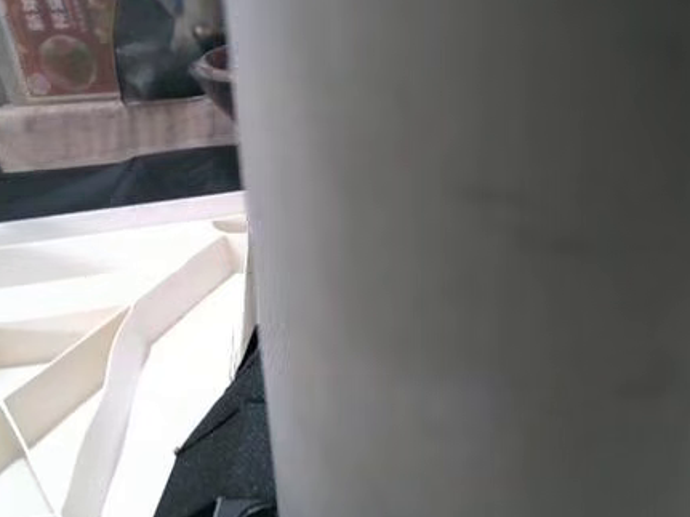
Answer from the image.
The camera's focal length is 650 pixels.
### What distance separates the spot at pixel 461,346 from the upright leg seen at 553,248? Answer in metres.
0.010 m or so.

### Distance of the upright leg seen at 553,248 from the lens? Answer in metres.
I'd estimate 0.045 m.

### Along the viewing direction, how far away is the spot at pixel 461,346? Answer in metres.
Maybe 0.049 m.

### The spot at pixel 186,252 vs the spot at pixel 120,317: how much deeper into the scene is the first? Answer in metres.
Roughly 0.084 m farther from the camera.

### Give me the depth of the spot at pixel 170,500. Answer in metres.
Maybe 0.070 m.

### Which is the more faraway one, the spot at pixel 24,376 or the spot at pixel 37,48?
The spot at pixel 37,48, it's more distant.

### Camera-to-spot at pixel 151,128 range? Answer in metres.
The depth is 1.087 m.

